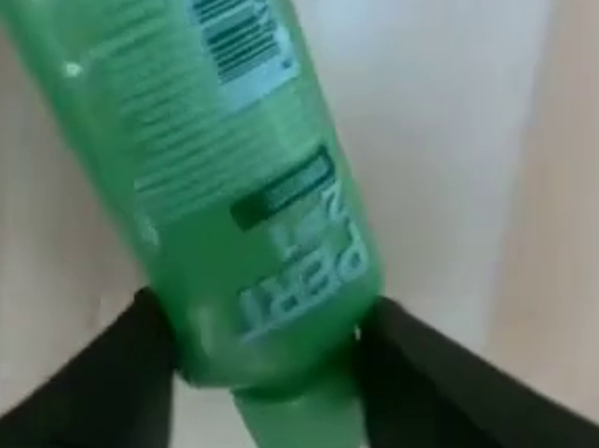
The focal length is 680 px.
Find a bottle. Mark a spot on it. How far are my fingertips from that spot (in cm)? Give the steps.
Where the fingertips would meet: at (268, 322), depth ≈ 10.9 cm
Bottle: at (170, 122), depth ≈ 8.5 cm
Ahead = object depth − fingertip depth = 8.5 − 10.9 = -2.4 cm
Right of the fingertips ≈ -1.5 cm
Down from the fingertips ≈ -2.9 cm
Distance = √(ahead² + right² + down²) = √((-2.4)² + (-1.5)² + (-2.9)²) = 4.1 cm
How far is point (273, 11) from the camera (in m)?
0.09
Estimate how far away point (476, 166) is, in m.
0.12
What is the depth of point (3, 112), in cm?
10.9
